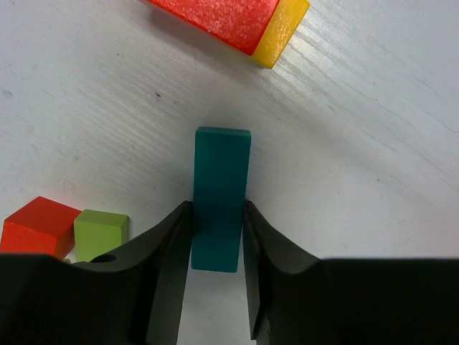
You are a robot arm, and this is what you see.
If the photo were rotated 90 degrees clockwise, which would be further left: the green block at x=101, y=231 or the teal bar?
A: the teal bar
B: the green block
B: the green block
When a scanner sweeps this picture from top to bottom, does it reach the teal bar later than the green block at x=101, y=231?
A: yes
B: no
B: no
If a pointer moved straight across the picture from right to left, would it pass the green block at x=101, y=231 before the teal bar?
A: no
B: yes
A: no
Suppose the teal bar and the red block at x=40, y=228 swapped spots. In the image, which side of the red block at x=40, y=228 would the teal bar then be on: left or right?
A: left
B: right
A: left
